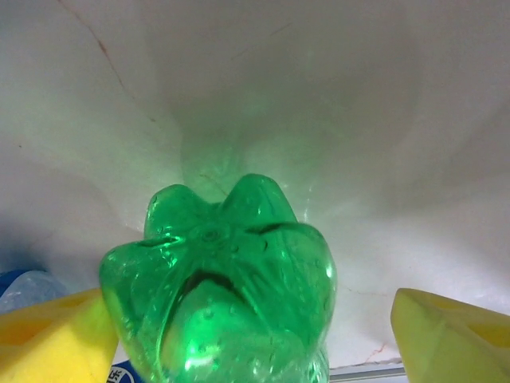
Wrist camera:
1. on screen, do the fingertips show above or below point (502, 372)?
Above
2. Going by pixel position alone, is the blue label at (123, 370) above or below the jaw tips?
Below
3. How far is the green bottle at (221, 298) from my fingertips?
Around 2.5 cm
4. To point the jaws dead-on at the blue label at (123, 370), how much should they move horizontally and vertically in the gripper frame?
Left by 6.7 cm, down by 7.9 cm
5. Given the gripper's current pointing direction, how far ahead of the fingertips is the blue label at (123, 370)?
Around 3.0 cm
